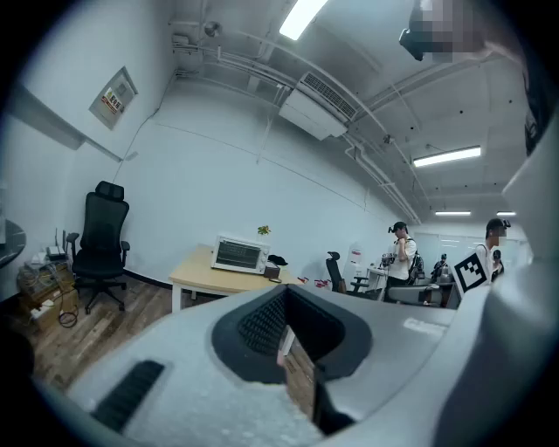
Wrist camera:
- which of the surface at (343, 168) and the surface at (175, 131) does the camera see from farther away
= surface at (343, 168)
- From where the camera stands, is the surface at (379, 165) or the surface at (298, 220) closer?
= surface at (298, 220)
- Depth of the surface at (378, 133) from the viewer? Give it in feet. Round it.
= 6
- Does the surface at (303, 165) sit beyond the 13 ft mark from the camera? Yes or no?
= no
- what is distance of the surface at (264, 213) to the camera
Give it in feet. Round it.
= 6
